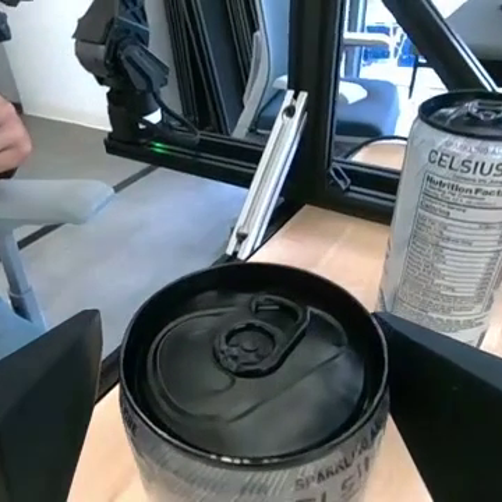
Q1. Distance from the jaw tips to the tall white can located at (484, 137) along the approach axis?
Options: 8 centimetres | 14 centimetres
A1. 8 centimetres

Q2. gripper to the tall white can located at (484, 137): go left or go right?
Options: left | right
A2. right

Q3. Could you estimate how far the dark can located at (255, 349) is from the fingertips of the gripper? A rough figure will do.
A3. 2 centimetres.

